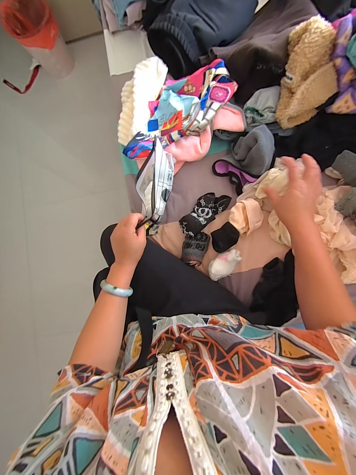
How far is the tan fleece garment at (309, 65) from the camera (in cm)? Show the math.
Edge pixels: (319, 14), (301, 123)
True span ≈ 25.5 cm
Span in the image = √((319 − 301)² + (123 − 14)²) = 110 px
Focal length ≈ 190 px
Depth = focal length × true span ÷ span in the image = 190 × 25.5 ÷ 110 = 44.0 cm
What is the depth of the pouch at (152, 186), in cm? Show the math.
Edge pixels: (163, 148), (136, 229)
True span ≈ 21.6 cm
Span in the image = √((163 − 136)² + (229 − 148)²) = 85 px
Depth = focal length × true span ÷ span in the image = 190 × 21.6 ÷ 85 = 48.3 cm
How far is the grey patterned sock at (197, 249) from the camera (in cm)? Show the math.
Edge pixels: (202, 231), (190, 265)
True span ≈ 9.7 cm
Span in the image = √((202 − 190)² + (265 − 231)²) = 36 px
Depth = focal length × true span ÷ span in the image = 190 × 9.7 ÷ 36 = 51.2 cm
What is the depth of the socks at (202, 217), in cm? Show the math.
Edge pixels: (183, 233), (226, 195)
True span ≈ 15.4 cm
Span in the image = √((226 − 183)² + (233 − 195)²) = 57 px
Depth = focal length × true span ÷ span in the image = 190 × 15.4 ÷ 57 = 51.3 cm
